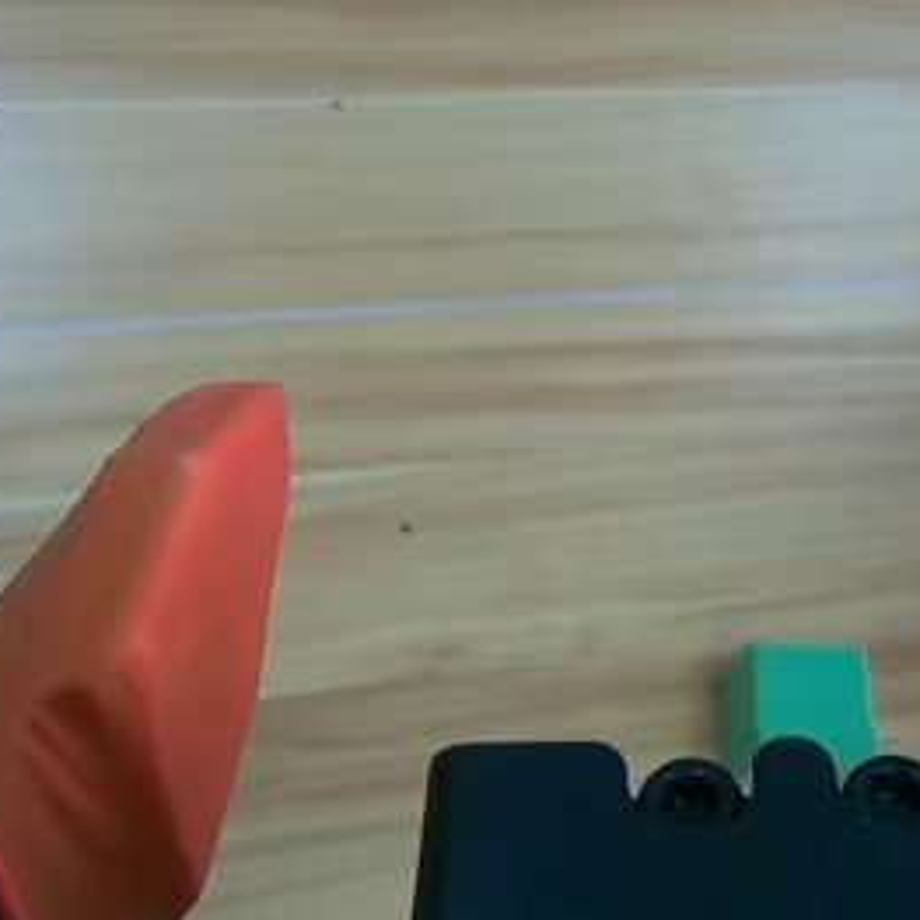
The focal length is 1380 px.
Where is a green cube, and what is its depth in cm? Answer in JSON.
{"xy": [785, 687], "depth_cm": 44.8}
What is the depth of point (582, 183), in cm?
57.4
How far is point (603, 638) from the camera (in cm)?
48.5
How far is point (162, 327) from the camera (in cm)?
50.4
